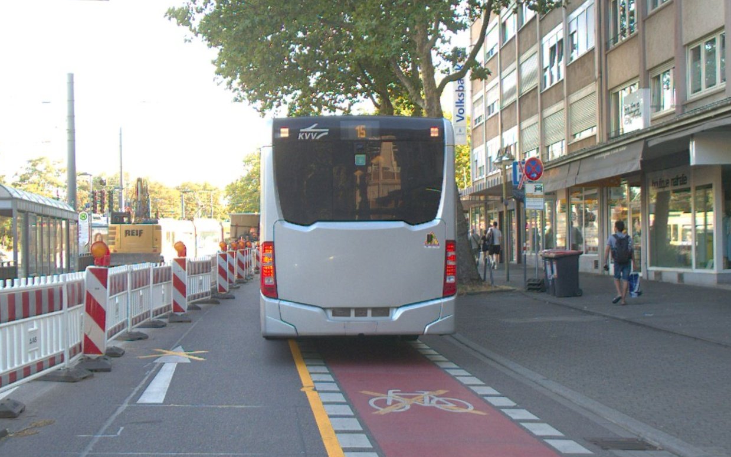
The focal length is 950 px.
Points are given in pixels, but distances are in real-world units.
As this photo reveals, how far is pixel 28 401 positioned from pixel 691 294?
620 inches

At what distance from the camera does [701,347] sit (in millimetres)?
13204

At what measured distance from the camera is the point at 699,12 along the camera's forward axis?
77.8 ft

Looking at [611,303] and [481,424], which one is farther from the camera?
[611,303]

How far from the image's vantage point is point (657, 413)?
8.83 m

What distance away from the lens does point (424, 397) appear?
958 centimetres

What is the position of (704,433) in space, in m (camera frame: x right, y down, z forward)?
(2.79, 1.61, 8.00)

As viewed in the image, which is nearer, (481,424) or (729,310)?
(481,424)

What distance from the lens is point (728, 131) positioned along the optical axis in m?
20.1

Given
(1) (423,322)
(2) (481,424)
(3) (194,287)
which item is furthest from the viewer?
(3) (194,287)

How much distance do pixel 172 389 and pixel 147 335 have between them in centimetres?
529

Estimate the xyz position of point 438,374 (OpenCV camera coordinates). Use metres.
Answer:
(0.87, 1.66, 11.43)

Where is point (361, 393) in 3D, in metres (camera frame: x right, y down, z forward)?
(-0.04, 1.61, 9.79)

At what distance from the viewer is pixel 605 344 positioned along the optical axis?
45.9 ft

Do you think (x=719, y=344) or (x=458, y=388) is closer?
(x=458, y=388)

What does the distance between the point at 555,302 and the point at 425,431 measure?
14.5m

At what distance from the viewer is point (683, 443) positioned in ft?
24.8

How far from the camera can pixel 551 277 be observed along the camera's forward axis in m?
23.7

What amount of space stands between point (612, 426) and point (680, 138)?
51.1 feet

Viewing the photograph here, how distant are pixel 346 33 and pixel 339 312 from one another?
19.1 meters

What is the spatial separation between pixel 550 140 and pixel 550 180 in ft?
29.7

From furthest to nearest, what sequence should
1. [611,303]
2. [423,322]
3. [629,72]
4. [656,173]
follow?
1. [629,72]
2. [656,173]
3. [611,303]
4. [423,322]

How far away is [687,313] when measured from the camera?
17.3 meters
